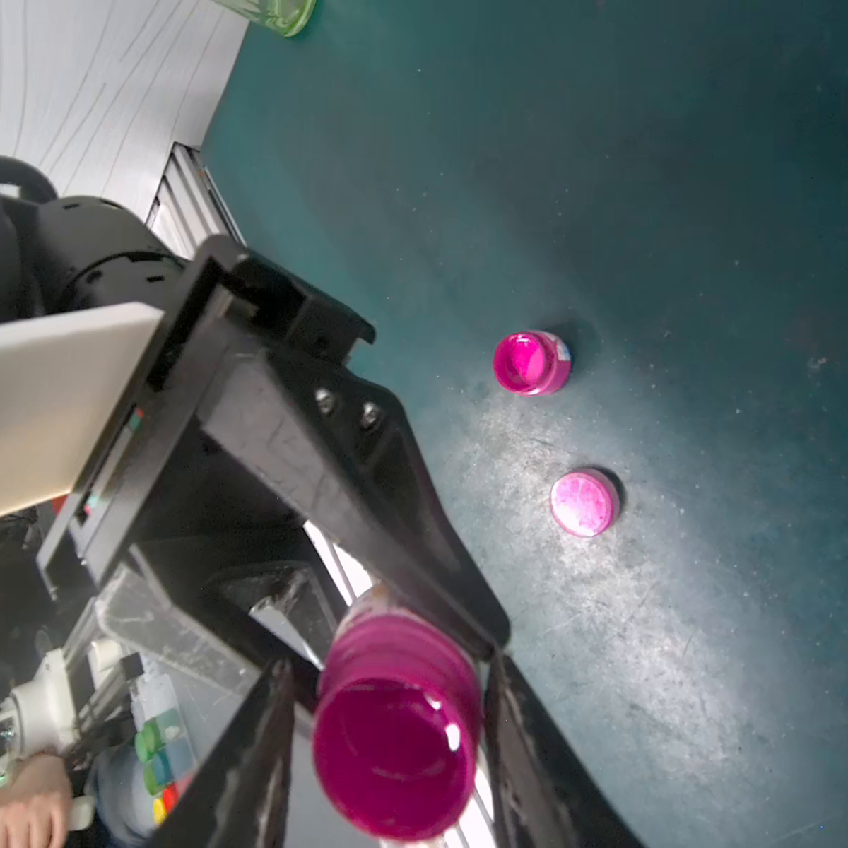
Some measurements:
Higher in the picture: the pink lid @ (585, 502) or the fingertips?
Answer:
the pink lid @ (585, 502)
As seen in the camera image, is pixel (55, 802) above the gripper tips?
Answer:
no
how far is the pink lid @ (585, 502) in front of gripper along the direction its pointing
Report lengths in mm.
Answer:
148
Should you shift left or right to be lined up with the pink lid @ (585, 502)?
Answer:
right
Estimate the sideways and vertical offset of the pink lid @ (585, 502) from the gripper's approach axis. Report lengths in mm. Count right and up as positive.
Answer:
(109, -66)
